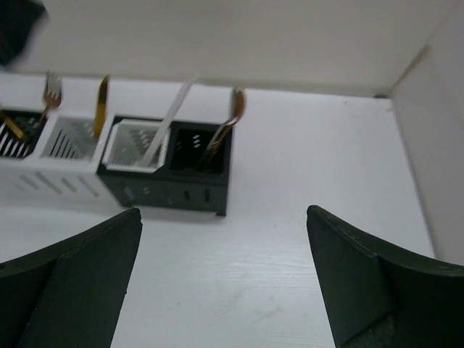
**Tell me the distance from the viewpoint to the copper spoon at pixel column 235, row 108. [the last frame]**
about 0.398 metres

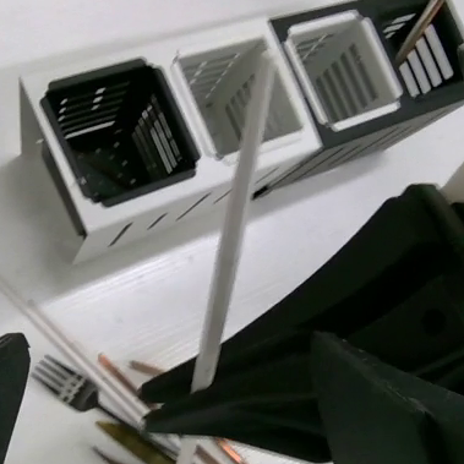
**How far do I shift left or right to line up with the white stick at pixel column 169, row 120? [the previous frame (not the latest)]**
left 0.085 metres

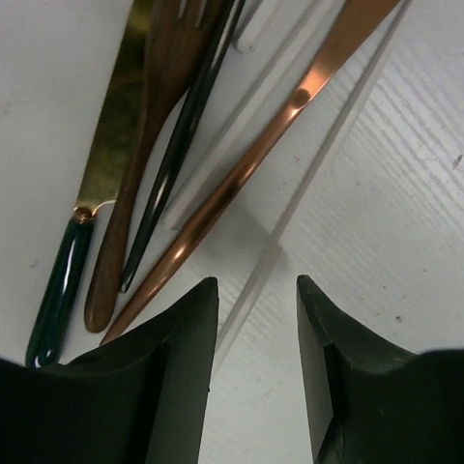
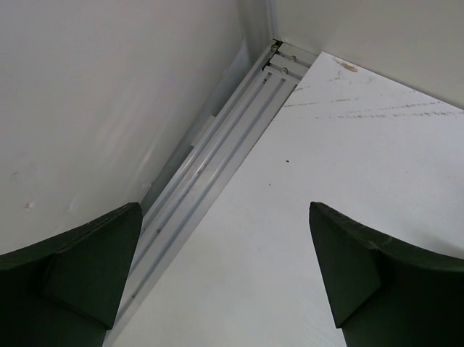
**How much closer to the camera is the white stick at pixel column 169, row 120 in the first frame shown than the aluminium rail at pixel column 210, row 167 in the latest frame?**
0.088 metres

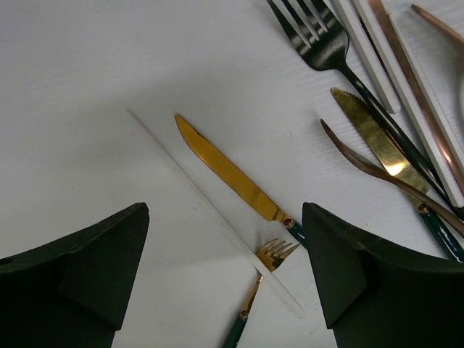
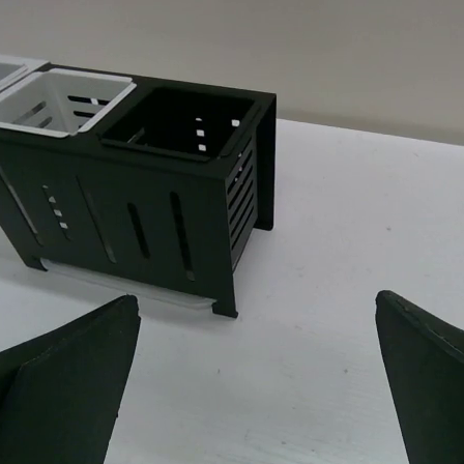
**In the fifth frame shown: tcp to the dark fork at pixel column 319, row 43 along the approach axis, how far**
about 0.081 metres

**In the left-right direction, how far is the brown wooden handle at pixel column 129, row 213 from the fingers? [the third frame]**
left 0.053 metres

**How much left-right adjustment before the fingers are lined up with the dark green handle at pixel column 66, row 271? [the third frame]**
left 0.082 metres

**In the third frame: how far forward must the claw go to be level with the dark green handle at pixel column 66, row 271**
about 0.011 metres

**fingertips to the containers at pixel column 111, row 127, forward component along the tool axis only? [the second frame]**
about 0.269 metres

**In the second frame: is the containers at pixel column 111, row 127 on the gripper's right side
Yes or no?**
no

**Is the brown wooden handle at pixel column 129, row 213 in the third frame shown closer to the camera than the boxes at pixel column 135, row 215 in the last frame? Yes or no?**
yes

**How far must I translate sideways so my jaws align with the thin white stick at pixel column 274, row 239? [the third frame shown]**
right 0.007 metres

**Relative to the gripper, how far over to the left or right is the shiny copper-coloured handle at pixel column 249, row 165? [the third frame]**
left 0.003 metres

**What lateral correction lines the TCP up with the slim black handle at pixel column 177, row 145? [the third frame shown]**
left 0.030 metres

